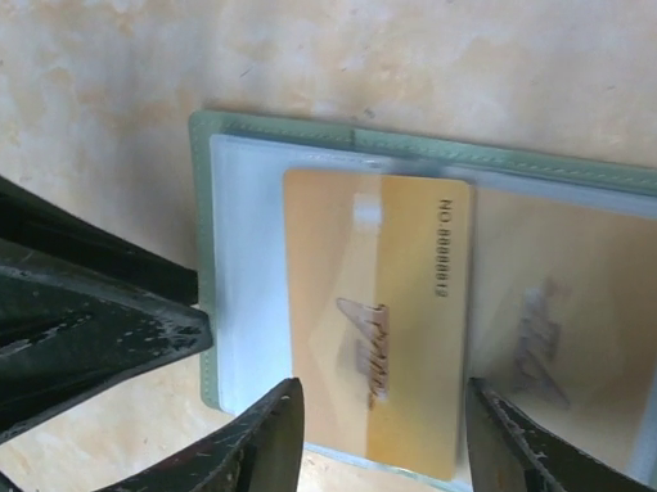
Tell me how much farther the gripper must advance to line up with the card seen at (378, 228).
~0.031 metres.
Is the gripper's aim off the card seen at (378, 228) by no more than 0.01 metres?
Nope.
